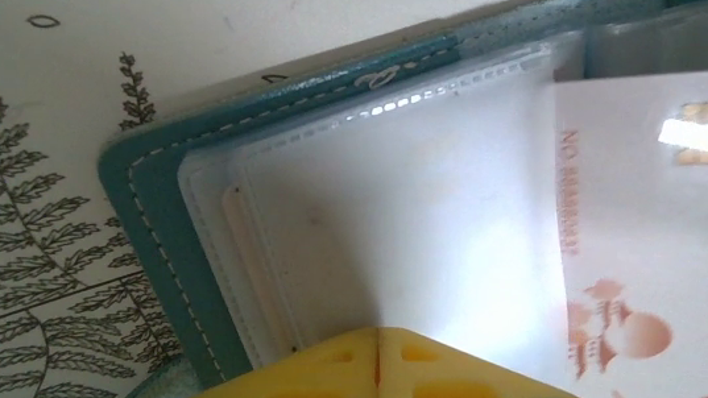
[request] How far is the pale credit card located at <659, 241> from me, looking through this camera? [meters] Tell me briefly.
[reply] 0.095 metres from the camera.
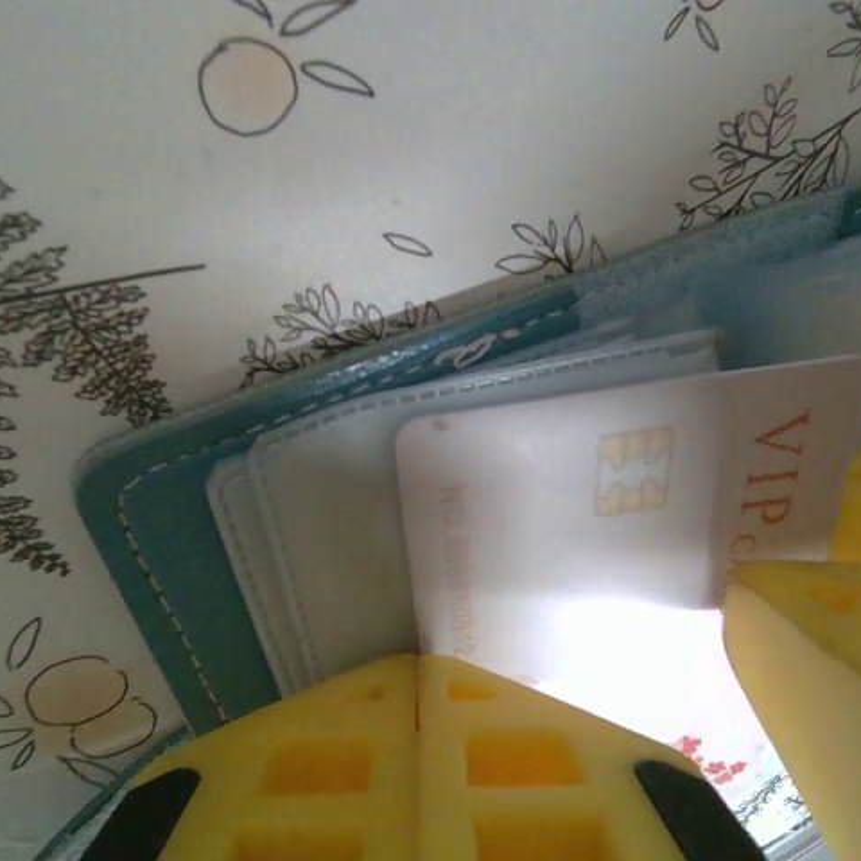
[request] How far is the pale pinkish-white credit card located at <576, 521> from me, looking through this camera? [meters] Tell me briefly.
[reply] 0.083 metres from the camera.
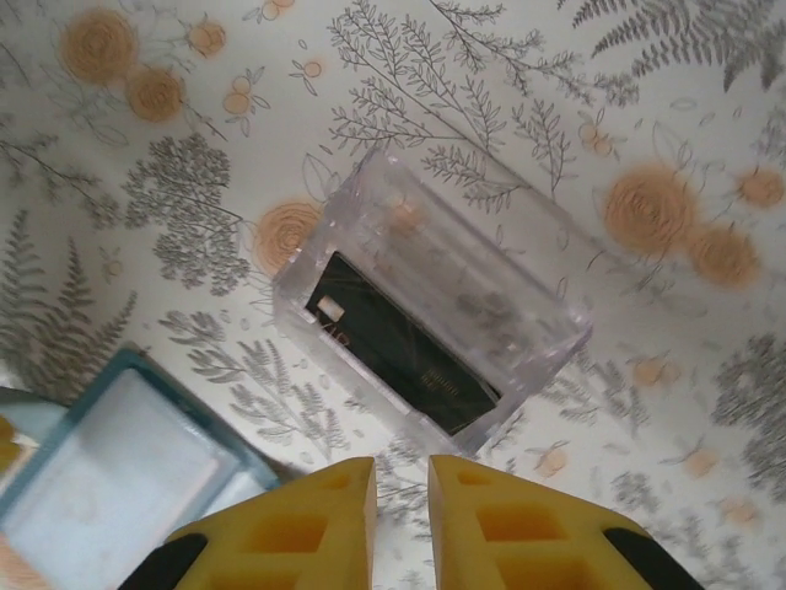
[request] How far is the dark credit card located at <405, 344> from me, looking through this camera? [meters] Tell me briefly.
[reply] 0.184 metres from the camera.
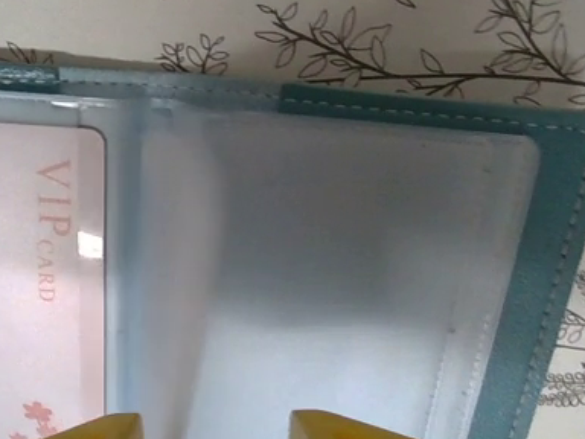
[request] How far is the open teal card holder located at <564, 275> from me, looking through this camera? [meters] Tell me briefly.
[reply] 0.125 metres from the camera.
